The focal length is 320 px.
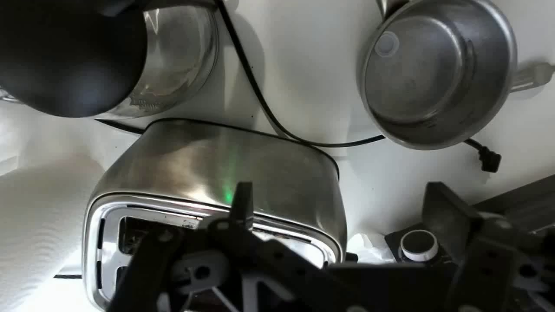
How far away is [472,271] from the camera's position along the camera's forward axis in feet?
0.28

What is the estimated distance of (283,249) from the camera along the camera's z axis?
0.09 meters

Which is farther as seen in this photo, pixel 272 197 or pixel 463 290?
pixel 272 197

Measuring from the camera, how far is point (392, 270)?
0.09 metres

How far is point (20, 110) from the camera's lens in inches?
16.72

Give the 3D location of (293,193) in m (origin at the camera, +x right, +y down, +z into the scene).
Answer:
(0.013, 0.034, 0.297)

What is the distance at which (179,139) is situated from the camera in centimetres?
34.5

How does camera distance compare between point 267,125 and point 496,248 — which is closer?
point 496,248

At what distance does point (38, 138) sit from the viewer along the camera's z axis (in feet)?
1.43

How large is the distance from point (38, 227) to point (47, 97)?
0.568 ft

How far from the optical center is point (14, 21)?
0.20 meters

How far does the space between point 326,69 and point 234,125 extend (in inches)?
5.45

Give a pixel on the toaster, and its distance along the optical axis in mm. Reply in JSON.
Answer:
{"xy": [264, 168], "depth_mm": 320}

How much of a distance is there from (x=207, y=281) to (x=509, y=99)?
457 millimetres

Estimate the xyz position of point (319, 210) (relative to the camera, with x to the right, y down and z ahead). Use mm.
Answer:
(36, 48, 286)

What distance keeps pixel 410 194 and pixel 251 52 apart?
0.976ft

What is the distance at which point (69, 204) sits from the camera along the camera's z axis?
0.37 meters

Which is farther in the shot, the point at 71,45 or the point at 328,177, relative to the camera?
the point at 328,177
